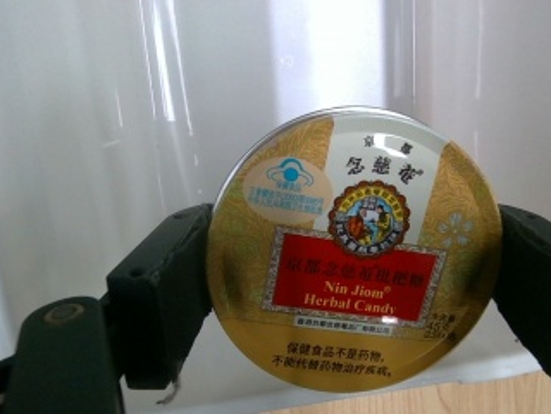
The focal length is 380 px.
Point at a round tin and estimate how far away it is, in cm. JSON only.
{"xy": [353, 257], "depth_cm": 7.4}
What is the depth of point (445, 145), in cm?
7.0
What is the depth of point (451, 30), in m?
0.219
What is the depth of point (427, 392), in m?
0.265
